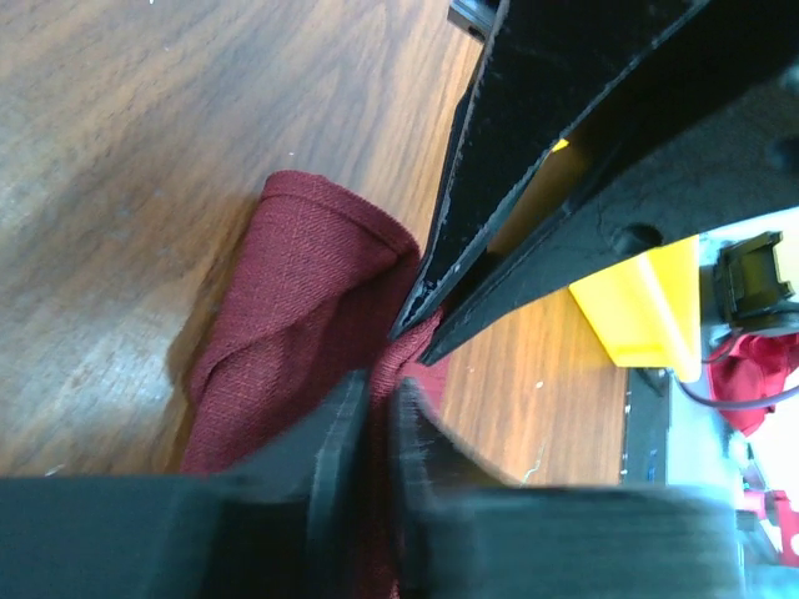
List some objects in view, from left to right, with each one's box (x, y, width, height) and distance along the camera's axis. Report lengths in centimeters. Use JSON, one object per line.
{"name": "red cloth", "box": [182, 171, 264, 428], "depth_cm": 15.6}
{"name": "red cloth", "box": [709, 334, 90, 102], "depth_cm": 73.8}

